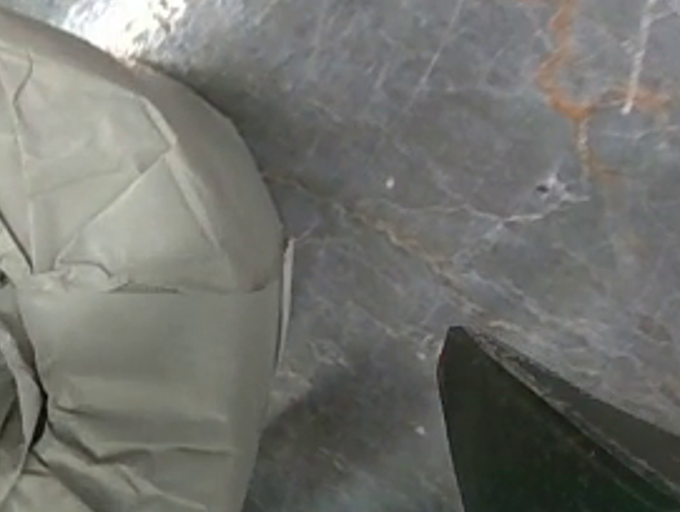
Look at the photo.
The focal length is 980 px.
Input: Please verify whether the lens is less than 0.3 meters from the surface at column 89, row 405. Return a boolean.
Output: True
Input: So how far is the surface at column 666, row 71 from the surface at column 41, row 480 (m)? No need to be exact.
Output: 0.17
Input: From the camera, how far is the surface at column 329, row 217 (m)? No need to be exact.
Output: 0.25
